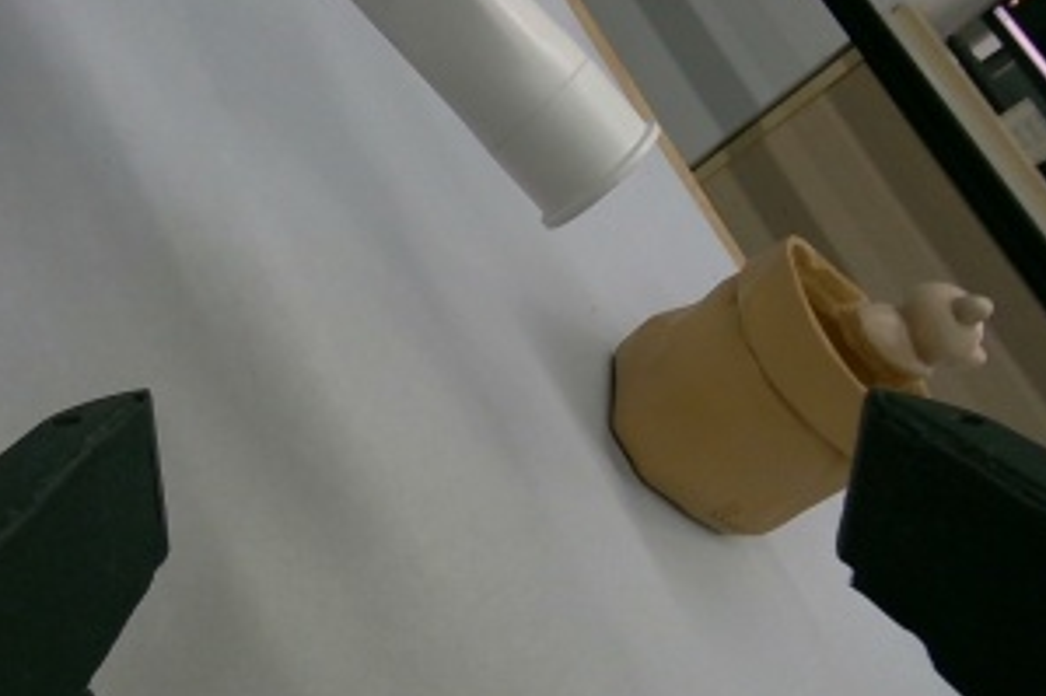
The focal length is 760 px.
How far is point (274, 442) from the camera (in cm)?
16.8
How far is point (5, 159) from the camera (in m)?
0.16
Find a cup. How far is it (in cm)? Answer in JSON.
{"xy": [732, 410], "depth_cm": 22.6}
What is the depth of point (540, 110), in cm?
12.8
